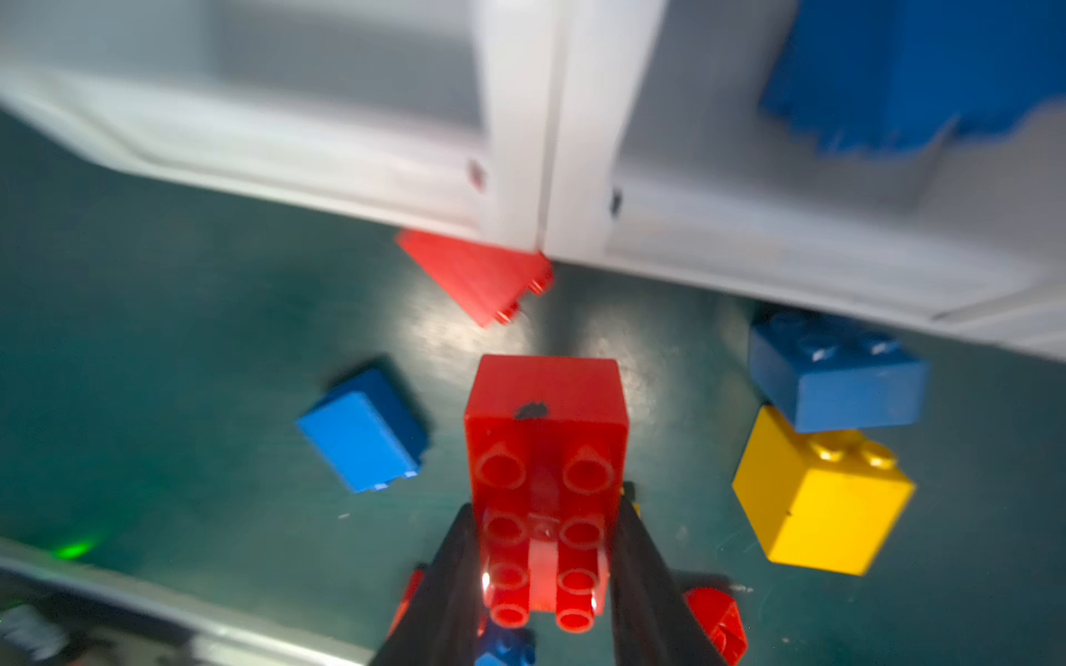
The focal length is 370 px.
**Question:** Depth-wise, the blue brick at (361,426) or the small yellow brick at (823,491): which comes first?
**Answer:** the small yellow brick

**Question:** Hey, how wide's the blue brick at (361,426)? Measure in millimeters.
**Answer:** 37 millimeters

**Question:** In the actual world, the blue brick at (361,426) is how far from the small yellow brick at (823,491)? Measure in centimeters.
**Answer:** 16.5 centimeters

